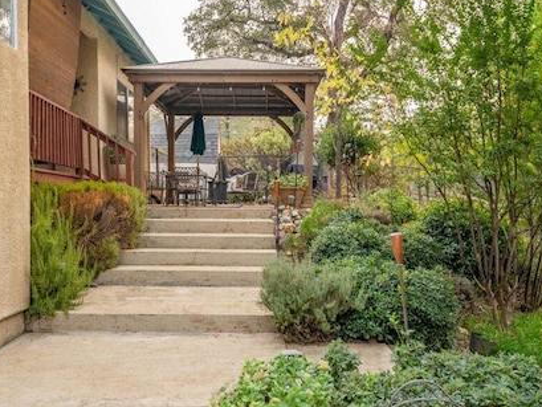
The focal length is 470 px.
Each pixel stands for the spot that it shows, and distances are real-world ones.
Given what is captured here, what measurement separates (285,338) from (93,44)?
7.11 meters

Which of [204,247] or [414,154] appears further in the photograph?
[204,247]

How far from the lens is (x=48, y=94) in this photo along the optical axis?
6.53 meters

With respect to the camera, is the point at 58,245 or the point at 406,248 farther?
the point at 406,248

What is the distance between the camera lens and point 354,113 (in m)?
7.23

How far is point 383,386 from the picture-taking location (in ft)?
8.20

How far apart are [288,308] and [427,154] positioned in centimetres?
201

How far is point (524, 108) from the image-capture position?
397cm

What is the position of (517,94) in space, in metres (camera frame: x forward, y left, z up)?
(3.85, -2.06, 0.91)

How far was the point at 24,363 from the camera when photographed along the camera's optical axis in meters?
3.29

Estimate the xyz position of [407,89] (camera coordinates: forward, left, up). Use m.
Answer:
(4.38, -1.29, 1.07)

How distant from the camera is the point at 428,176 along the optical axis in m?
4.77

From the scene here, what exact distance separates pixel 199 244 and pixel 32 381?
309 cm

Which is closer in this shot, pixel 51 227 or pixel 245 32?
pixel 51 227

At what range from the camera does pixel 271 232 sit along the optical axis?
644 cm

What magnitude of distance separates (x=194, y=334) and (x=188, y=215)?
125 inches

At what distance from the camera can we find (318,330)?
12.5 feet

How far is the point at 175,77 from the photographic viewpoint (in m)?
8.46

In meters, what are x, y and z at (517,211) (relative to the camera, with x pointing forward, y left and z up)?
(4.23, -2.26, -0.07)

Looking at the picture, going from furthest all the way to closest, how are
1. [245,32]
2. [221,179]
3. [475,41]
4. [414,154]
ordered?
1. [245,32]
2. [221,179]
3. [414,154]
4. [475,41]

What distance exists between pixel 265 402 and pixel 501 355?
5.18 feet

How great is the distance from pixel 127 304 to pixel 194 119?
27.3 feet

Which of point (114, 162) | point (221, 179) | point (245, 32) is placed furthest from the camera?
point (245, 32)
